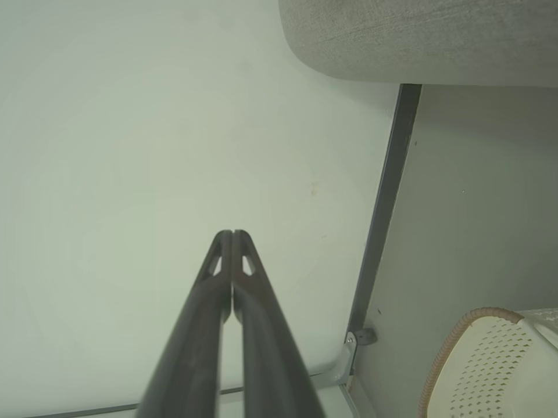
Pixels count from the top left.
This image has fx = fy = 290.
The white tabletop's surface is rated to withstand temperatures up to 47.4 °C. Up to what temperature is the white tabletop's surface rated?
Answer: The white tabletop's surface is rated up to 47.4 °C.
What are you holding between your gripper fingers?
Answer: Nothing
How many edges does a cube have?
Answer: Twelve edges
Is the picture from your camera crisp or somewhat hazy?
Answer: Somewhat hazy
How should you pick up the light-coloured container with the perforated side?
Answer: Grip it firmly by its rim and keep it level so nothing inside spills out.
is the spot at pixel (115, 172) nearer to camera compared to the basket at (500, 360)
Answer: No
